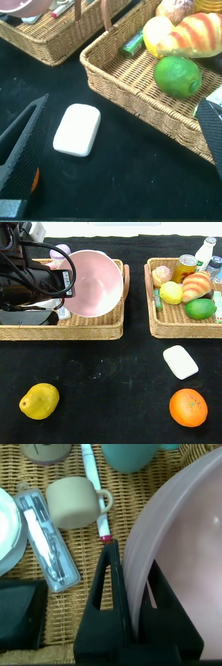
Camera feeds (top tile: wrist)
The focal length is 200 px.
The physical width of the bar at (x=77, y=129) comes out to 0.06 m.
In this image, the depth of the bar at (x=77, y=129) is roughly 0.32 m.
